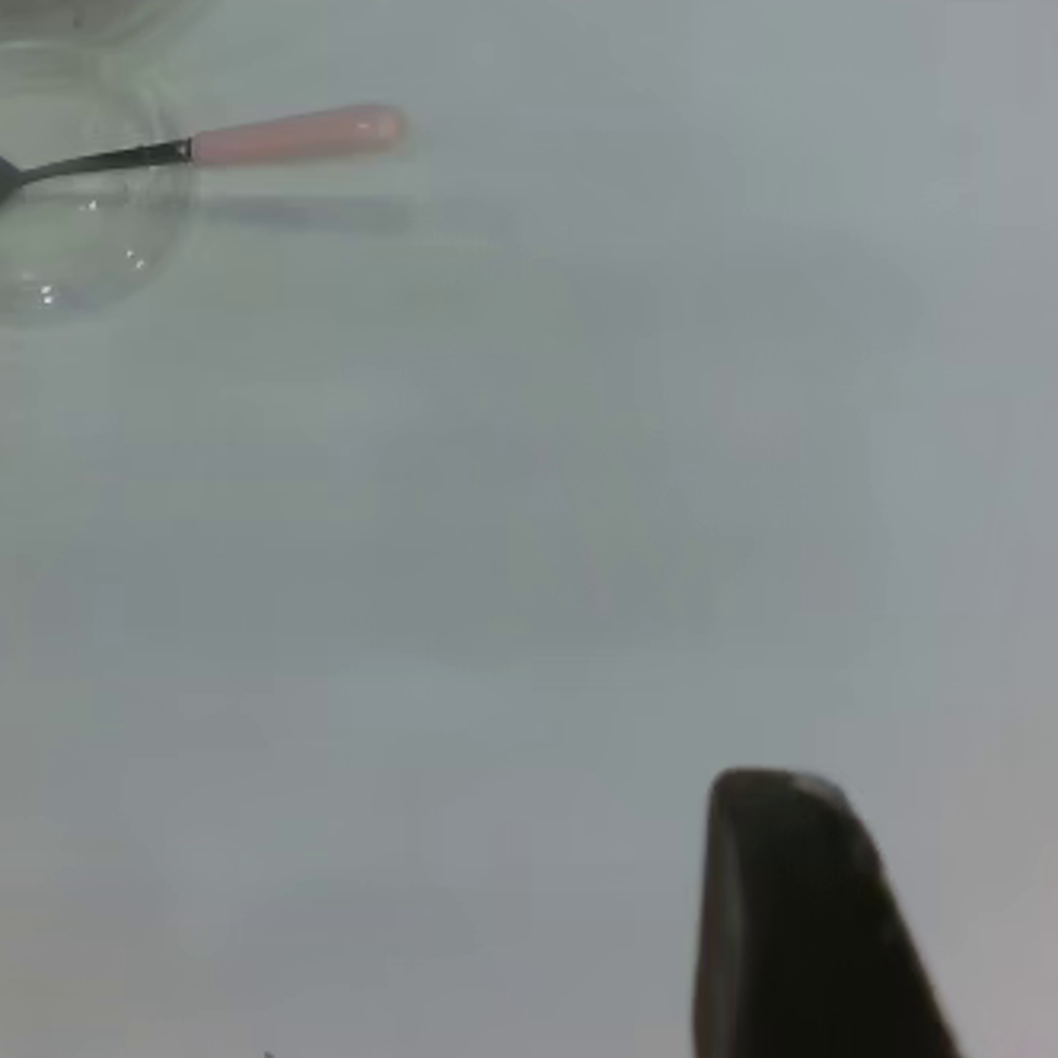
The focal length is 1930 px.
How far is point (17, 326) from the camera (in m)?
0.532
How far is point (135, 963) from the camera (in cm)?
45.5
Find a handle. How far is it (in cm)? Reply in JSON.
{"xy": [361, 129], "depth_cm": 56.1}
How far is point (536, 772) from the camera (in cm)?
47.7
